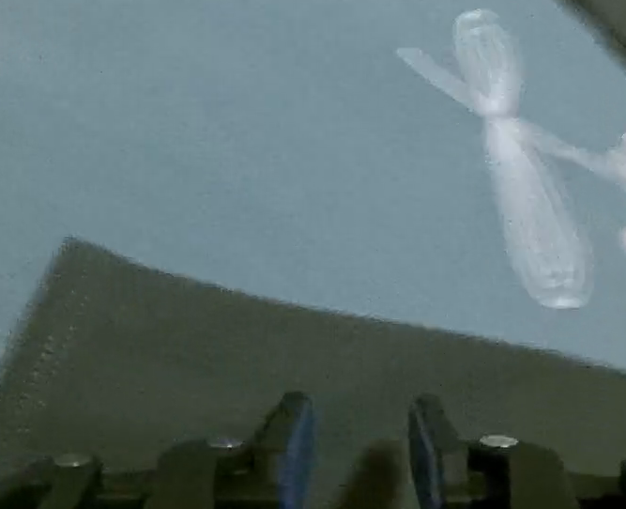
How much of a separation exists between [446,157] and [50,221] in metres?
0.141

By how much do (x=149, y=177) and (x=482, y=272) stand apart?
11.3 centimetres

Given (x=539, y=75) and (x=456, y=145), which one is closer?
(x=456, y=145)

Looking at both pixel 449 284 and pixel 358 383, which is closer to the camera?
pixel 358 383

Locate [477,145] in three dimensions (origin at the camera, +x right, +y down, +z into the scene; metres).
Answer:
(0.062, -0.042, 0.260)

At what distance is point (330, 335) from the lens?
19.3 centimetres

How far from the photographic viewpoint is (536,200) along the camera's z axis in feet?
0.853

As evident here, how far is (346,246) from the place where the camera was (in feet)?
0.694

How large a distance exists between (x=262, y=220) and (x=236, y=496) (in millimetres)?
116

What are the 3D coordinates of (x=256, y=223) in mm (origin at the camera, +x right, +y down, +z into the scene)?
(-16, -9, 202)

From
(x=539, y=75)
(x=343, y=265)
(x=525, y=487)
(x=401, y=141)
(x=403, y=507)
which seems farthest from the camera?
(x=539, y=75)

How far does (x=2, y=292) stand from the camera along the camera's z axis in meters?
0.162

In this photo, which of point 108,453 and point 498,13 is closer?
point 108,453

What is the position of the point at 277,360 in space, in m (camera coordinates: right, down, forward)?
(-0.010, 0.028, 0.183)

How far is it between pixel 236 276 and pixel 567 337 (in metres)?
0.120

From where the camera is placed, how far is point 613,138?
0.309 metres

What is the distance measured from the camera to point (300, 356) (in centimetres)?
18.6

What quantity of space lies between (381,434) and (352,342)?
27 millimetres

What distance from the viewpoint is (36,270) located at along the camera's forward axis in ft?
0.552

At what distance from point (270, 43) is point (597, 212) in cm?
14.9

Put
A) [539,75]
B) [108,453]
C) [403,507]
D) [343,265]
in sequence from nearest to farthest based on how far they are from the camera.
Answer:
[108,453]
[403,507]
[343,265]
[539,75]

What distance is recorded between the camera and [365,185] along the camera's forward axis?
22.6 cm

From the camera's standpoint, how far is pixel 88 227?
0.180m
